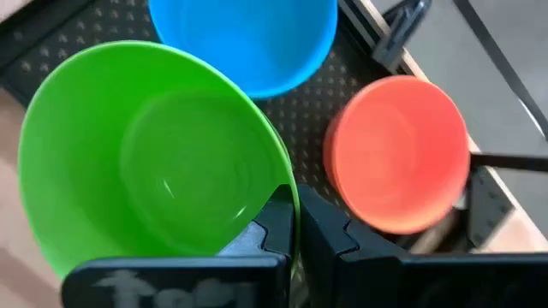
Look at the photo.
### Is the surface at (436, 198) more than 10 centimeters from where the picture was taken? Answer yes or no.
Yes

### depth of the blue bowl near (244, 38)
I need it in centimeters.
22.1 centimeters

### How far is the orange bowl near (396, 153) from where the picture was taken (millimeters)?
254 millimeters

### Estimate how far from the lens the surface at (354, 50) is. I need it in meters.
0.255 meters

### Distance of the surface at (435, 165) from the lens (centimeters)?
23.5 centimeters

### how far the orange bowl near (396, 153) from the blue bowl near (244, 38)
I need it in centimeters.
16.8 centimeters

